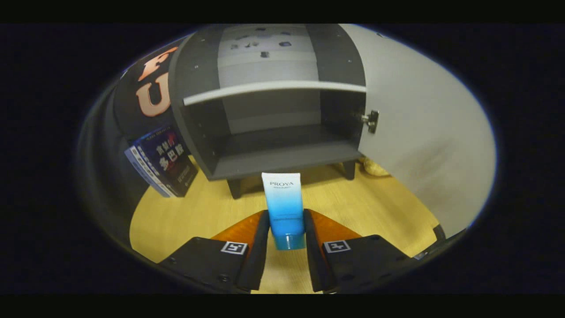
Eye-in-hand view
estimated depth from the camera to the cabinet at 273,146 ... 50.0 centimeters
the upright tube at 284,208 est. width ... 3.6 centimeters
